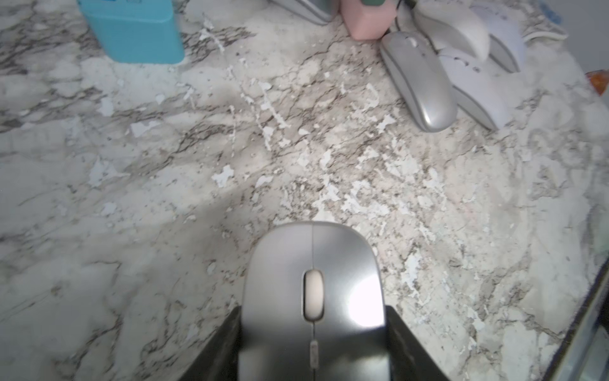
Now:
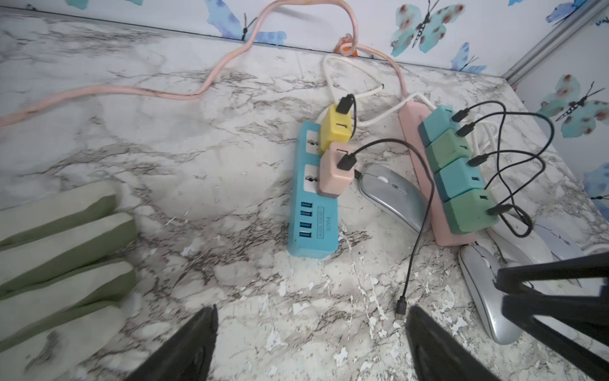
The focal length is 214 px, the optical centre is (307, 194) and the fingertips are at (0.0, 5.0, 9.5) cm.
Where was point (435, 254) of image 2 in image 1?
[350, 51]
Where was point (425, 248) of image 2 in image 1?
[337, 44]
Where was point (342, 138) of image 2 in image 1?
out of view
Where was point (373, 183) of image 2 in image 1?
out of view
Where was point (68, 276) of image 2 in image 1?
out of view
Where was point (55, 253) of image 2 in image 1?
out of view
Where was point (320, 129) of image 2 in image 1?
out of view
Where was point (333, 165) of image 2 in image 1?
out of view
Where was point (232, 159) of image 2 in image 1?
out of view
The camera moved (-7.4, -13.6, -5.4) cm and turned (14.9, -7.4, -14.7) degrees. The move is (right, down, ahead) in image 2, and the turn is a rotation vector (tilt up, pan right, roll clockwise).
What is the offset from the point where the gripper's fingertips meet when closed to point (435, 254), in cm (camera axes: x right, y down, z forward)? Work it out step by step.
In image 1: (350, 51)
Lens distortion: small, but non-square pixels can throw off triangulation
Depth ≈ 29.2 cm
Right of the camera ≈ 17.4 cm
Down from the camera ≈ 7.7 cm
From the fingertips = (right, down, depth) - fingertips = (17.4, 7.7, 29.2) - (0.0, 5.0, 9.5) = (17.4, 2.7, 19.7) cm
If I closed now, would that point be between the fingertips? no
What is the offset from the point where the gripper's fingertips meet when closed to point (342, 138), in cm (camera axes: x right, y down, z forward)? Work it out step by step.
In image 1: out of view, so can't triangulate
Depth ≈ 23.3 cm
Right of the camera ≈ 3.9 cm
Down from the camera ≈ -5.6 cm
From the fingertips = (right, down, depth) - fingertips = (3.9, -5.6, 23.3) - (0.0, 5.0, 9.5) = (3.9, -10.6, 13.8) cm
If I closed now, would that point be between the fingertips? no
